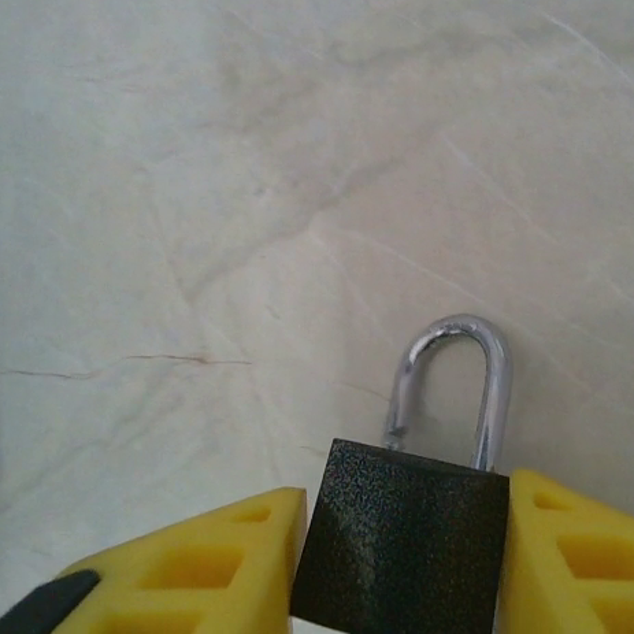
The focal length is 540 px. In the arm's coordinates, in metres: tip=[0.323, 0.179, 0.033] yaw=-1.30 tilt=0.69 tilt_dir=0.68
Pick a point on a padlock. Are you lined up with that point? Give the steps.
Padlock: at (403, 531)
Spot straight below the gripper: (396, 510)
Offset right in the image ≈ 0.005 m
Offset up in the image ≈ -0.001 m
Image right, in the arm's axes = (cos(yaw), sin(yaw)) = (cos(-1.30), sin(-1.30)) = (0.267, -0.964)
Image up, in the arm's axes = (-sin(yaw), cos(yaw)) = (0.964, 0.267)
Move = offset right * image right + offset up * image up = 0.005 * (0.267, -0.964) + (-0.001) * (0.964, 0.267) = (0.000, -0.005) m
Target = tip + move = (0.323, 0.179) + (0.000, -0.005) = (0.323, 0.174) m
Distance to move = sqrt(0.000^2 + (-0.005)^2) = 0.005 m
Lined up (within 0.02 m)? 0.005 < 0.02, so yes
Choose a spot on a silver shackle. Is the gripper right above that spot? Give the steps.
Silver shackle: at (496, 379)
Spot straight below the gripper: (396, 510)
Offset right in the image ≈ 0.016 m
Offset up in the image ≈ 0.023 m
Image right, in the arm's axes = (cos(yaw), sin(yaw)) = (cos(-1.30), sin(-1.30)) = (0.267, -0.964)
Image up, in the arm's axes = (-sin(yaw), cos(yaw)) = (0.964, 0.267)
Move = offset right * image right + offset up * image up = 0.016 * (0.267, -0.964) + 0.023 * (0.964, 0.267) = (0.026, -0.009) m
Target = tip + move = (0.323, 0.179) + (0.026, -0.009) = (0.349, 0.170) m
Distance to move = sqrt(0.026^2 + (-0.009)^2) = 0.028 m
Lined up (within 0.02 m)? 0.028 >= 0.02, so no
